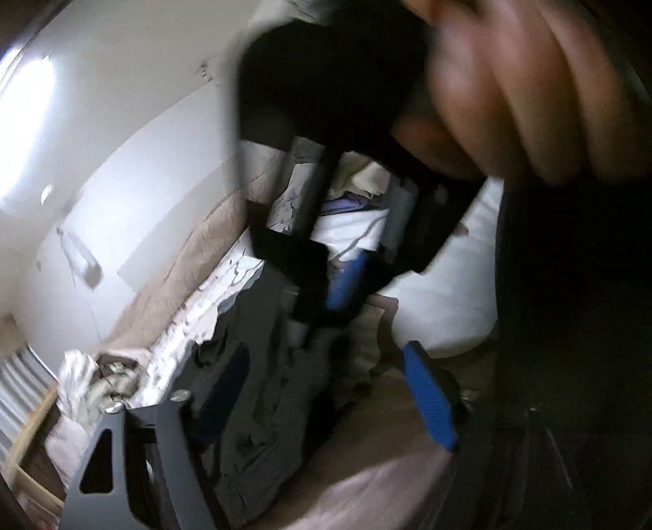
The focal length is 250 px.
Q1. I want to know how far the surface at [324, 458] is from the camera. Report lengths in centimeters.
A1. about 12.6 centimetres

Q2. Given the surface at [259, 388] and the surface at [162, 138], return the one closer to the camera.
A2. the surface at [259, 388]

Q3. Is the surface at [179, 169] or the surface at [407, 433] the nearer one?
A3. the surface at [407, 433]

